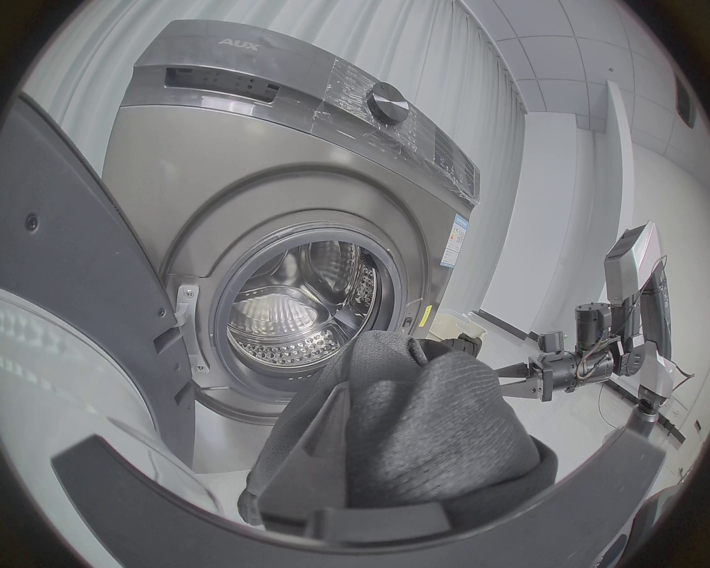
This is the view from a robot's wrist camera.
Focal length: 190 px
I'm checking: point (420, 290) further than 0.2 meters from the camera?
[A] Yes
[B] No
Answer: [A] Yes
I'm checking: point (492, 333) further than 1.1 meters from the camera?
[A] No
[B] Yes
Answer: [B] Yes
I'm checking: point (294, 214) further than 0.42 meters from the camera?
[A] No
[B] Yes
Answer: [A] No
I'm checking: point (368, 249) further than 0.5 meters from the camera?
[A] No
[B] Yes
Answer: [A] No
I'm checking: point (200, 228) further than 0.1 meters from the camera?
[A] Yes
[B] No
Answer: [A] Yes
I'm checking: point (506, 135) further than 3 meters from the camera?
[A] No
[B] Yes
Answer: [A] No
